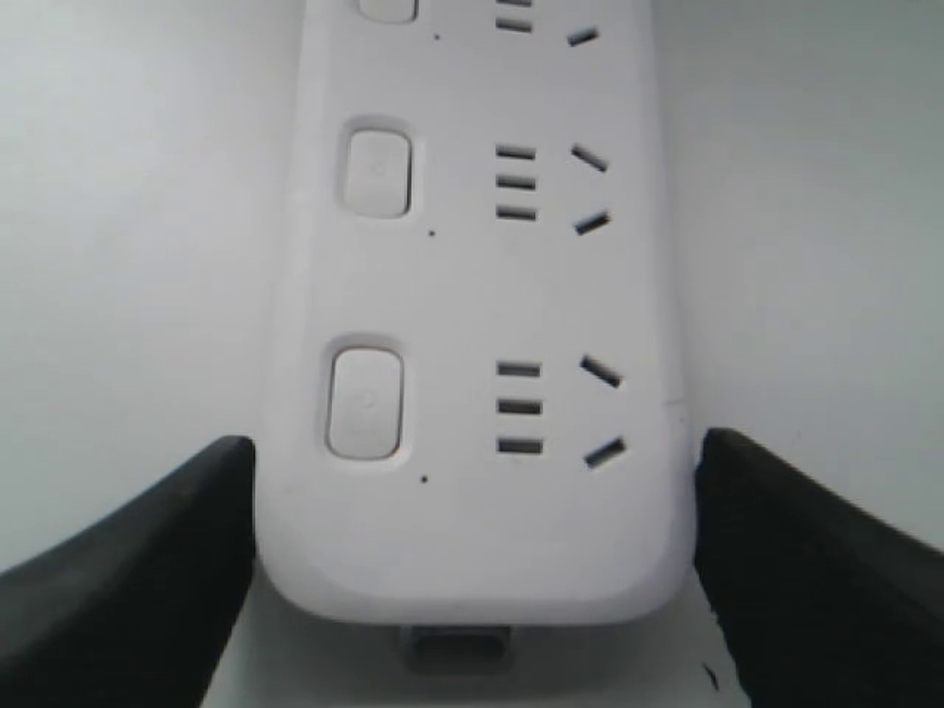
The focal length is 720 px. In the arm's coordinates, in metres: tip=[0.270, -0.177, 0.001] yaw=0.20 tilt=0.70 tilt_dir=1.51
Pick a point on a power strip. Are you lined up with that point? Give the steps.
Power strip: at (487, 295)
Where the gripper would land if lowered vertically: (479, 514)
Error right in the picture: about 0.000 m
Error up in the picture: about 0.036 m
Picture right, in the arm's axes = (cos(yaw), sin(yaw)) = (cos(0.20), sin(0.20)) = (0.980, 0.199)
Picture up, in the arm's axes = (-sin(yaw), cos(yaw)) = (-0.199, 0.980)
Move = error right * picture right + error up * picture up = 0.000 * (0.980, 0.199) + 0.036 * (-0.199, 0.980) = (-0.007, 0.035) m
Target = tip + move = (0.270, -0.177) + (-0.007, 0.035) = (0.263, -0.142) m
Distance to move = sqrt((-0.007)^2 + 0.035^2) = 0.036 m
Lined up (within 0.02 m)? 0.036 >= 0.02, so no
